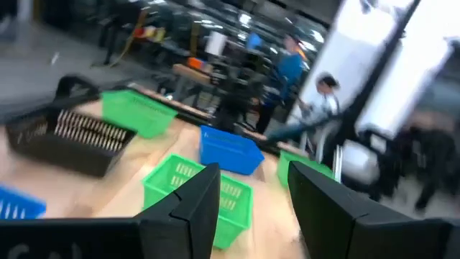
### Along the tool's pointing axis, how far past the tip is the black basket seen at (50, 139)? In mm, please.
201 millimeters

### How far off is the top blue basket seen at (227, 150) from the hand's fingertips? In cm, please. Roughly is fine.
42 centimeters

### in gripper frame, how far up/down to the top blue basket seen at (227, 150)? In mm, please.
163 millimeters down

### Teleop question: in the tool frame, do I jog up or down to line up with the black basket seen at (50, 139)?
down

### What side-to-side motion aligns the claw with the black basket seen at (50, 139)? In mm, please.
265 millimeters to the left

